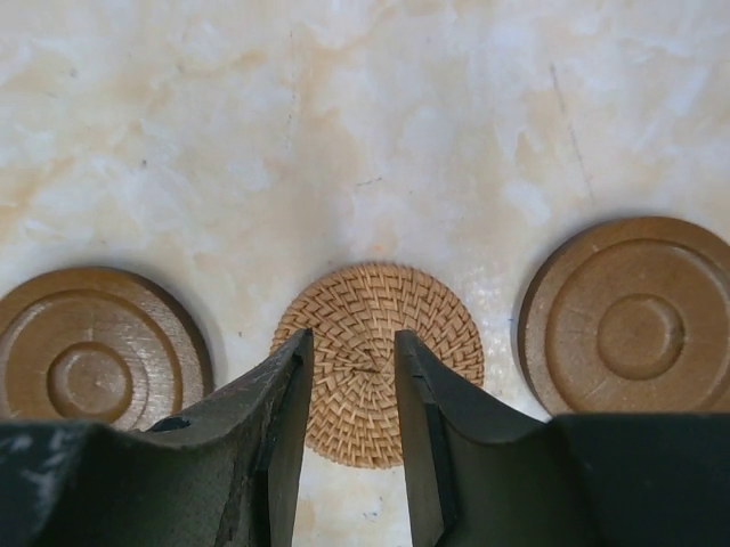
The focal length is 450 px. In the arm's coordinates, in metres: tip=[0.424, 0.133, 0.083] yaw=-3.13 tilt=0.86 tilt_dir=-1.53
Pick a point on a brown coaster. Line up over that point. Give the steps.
Brown coaster: pixel (356, 307)
Where the gripper would land: (359, 319)
Offset right in the picture ≈ -0.001 m
Offset up in the picture ≈ 0.006 m
Picture right, in the arm's axes = (cos(yaw), sin(yaw)) = (cos(-3.13), sin(-3.13)) = (-1.000, -0.012)
Picture up, in the arm's axes = (-sin(yaw), cos(yaw)) = (0.012, -1.000)
Move = offset right · picture right + offset up · picture up = -0.001 · (-1.000, -0.012) + 0.006 · (0.012, -1.000) = (0.001, -0.006) m
New position = tip + move = (0.424, 0.133) + (0.001, -0.006) = (0.425, 0.127) m
Length of the move = √(0.001² + (-0.006)²) = 0.006 m
Already lined up (within 0.02 m)? 0.006 < 0.02, so yes
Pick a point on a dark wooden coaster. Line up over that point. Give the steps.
Dark wooden coaster: pixel (99, 347)
Where the gripper would land: (359, 319)
Offset right in the picture ≈ -0.118 m
Offset up in the picture ≈ -0.014 m
Picture right, in the arm's axes = (cos(yaw), sin(yaw)) = (cos(-3.13), sin(-3.13)) = (-1.000, -0.012)
Picture up, in the arm's axes = (-sin(yaw), cos(yaw)) = (0.012, -1.000)
Move = offset right · picture right + offset up · picture up = -0.118 · (-1.000, -0.012) + (-0.014) · (0.012, -1.000) = (0.118, 0.015) m
New position = tip + move = (0.424, 0.133) + (0.118, 0.015) = (0.542, 0.148) m
Length of the move = √(0.118² + 0.015²) = 0.119 m
Already lined up (within 0.02 m)? 0.119 ≥ 0.02, so no
